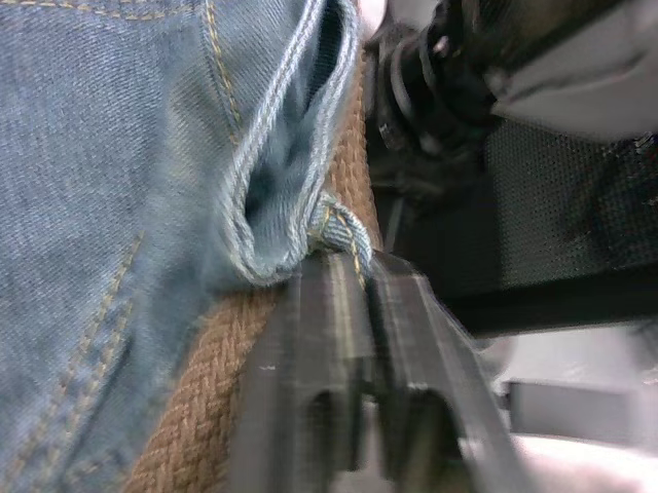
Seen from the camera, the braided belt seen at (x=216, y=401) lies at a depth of 3 in.
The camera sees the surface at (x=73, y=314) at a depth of 4 in.
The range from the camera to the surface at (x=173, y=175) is 4 in.
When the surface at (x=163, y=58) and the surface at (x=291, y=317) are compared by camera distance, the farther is the surface at (x=163, y=58).
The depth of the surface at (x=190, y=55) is 4 in.
